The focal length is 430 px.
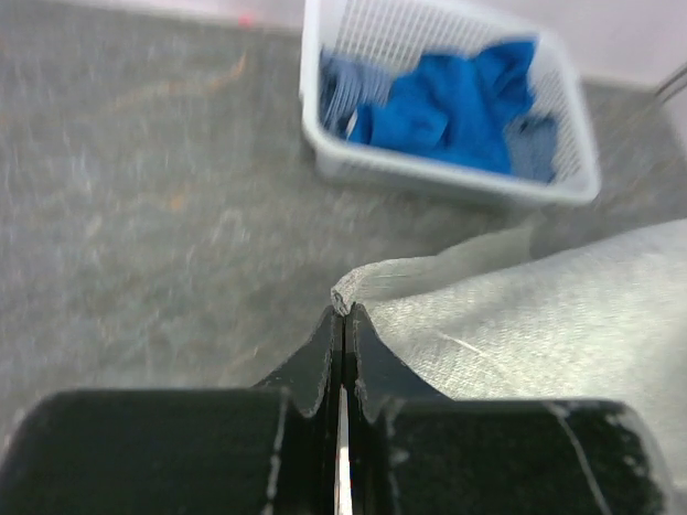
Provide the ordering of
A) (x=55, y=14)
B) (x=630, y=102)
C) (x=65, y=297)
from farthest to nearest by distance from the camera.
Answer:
(x=630, y=102) → (x=55, y=14) → (x=65, y=297)

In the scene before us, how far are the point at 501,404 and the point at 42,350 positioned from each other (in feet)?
1.407

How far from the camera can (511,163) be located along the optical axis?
0.522 meters

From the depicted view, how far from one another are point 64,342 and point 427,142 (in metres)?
0.386

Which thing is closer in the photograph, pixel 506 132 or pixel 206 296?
pixel 206 296

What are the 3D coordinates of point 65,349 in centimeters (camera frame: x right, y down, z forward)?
(-23.7, 7.8, 36.8)

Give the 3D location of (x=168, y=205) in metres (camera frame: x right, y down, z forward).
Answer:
(-0.178, -0.053, 0.442)

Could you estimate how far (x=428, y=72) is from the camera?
0.525 metres

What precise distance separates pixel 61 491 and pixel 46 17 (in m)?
0.616

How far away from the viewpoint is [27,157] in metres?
0.419

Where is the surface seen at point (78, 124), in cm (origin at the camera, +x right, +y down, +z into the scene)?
(-27.3, -13.8, 44.7)

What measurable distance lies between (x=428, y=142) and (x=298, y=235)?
0.553 feet

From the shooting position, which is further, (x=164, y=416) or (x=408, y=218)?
(x=408, y=218)

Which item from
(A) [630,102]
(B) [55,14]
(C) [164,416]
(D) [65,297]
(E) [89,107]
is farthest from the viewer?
(A) [630,102]

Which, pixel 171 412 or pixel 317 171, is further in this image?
pixel 317 171

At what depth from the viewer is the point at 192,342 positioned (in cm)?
40.0

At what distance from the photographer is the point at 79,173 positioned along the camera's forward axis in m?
0.428

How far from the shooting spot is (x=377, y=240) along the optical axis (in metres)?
0.498

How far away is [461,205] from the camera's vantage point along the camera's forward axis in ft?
1.812

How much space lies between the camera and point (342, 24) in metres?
0.540

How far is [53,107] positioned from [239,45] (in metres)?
0.226

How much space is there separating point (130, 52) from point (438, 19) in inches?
14.66

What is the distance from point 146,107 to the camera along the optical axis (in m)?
0.476
